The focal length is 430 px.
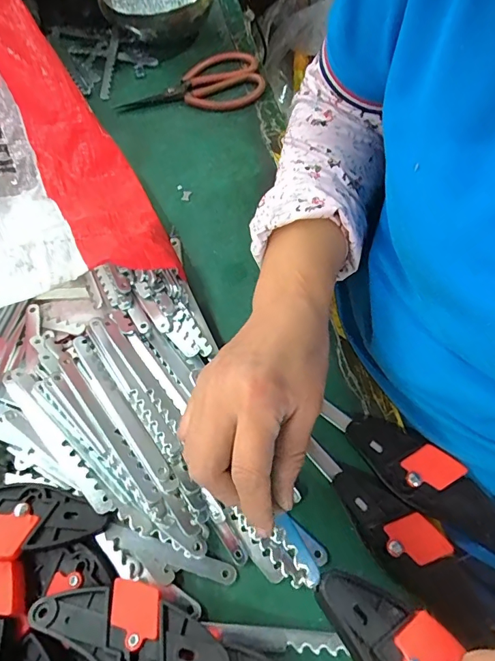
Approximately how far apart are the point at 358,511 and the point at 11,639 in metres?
0.241

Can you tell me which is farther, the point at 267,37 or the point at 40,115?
the point at 267,37

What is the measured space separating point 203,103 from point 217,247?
208 mm

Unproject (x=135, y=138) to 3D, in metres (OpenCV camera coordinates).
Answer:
(-0.135, -0.231, 0.507)

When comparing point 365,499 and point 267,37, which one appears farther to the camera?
point 267,37

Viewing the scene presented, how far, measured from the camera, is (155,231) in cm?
41.2

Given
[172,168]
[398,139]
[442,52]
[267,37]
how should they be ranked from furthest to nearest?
[267,37]
[172,168]
[398,139]
[442,52]

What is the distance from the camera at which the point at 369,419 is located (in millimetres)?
346

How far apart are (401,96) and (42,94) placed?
0.340 meters

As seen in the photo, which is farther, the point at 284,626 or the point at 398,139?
the point at 284,626

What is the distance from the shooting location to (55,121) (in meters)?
0.419

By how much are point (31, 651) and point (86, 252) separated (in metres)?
0.282

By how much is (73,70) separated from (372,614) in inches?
25.73

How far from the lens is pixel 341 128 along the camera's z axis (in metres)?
0.326

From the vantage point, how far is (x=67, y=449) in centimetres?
33.0

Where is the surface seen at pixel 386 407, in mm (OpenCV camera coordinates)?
(114, 62, 350)

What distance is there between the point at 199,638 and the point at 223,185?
16.10 inches

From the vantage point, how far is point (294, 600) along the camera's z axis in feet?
0.972

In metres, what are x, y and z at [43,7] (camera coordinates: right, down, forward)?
(-0.253, -0.402, 0.521)

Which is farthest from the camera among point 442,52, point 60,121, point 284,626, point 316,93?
point 60,121

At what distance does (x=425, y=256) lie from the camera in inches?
10.01

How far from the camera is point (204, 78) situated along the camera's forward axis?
0.526 m

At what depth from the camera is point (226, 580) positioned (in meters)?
0.305
